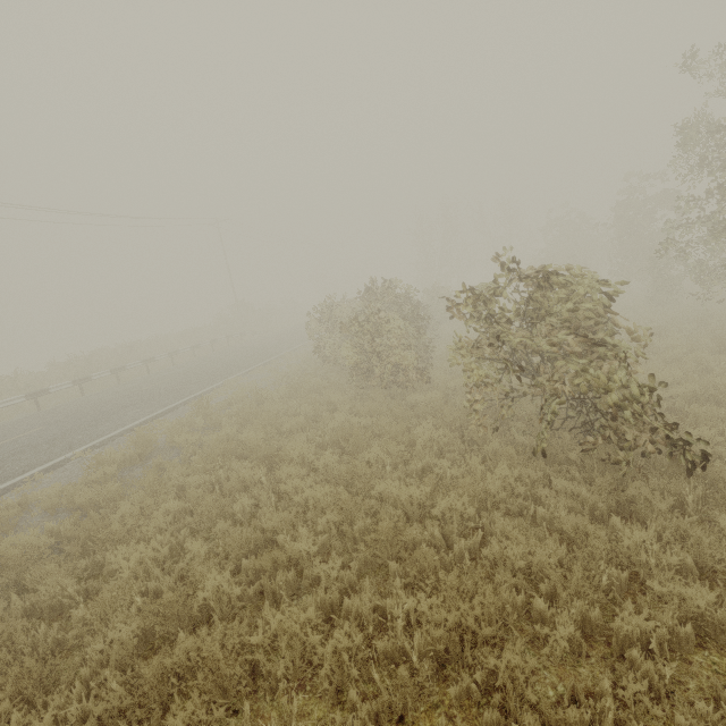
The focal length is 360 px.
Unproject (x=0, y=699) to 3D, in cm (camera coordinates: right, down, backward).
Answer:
(-355, 330, -356)

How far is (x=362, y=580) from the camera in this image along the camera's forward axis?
4461 millimetres

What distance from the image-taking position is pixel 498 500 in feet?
17.8

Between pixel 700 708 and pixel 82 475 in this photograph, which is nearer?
pixel 700 708

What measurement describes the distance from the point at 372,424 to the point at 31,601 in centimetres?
643

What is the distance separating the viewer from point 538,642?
365cm

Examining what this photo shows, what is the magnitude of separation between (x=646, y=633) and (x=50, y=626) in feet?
22.3

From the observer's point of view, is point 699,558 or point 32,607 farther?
point 32,607

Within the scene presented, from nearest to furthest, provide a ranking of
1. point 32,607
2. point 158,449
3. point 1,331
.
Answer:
1. point 32,607
2. point 158,449
3. point 1,331

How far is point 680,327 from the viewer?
13.5 metres

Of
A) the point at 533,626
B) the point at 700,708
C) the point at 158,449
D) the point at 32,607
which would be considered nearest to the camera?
the point at 700,708

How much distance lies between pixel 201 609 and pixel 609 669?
4.40m

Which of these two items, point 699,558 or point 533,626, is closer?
point 533,626

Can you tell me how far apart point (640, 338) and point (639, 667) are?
451cm

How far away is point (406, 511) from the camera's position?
5.67 meters

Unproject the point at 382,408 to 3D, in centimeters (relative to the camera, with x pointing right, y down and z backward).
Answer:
(52, 119, -942)

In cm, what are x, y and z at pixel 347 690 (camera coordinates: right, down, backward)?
(-15, 313, -347)

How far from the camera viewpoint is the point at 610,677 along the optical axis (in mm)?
3201

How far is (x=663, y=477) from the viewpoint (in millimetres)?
5836

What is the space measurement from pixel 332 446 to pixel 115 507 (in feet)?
14.4

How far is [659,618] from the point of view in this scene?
3.38 metres

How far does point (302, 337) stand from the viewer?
88.2 ft
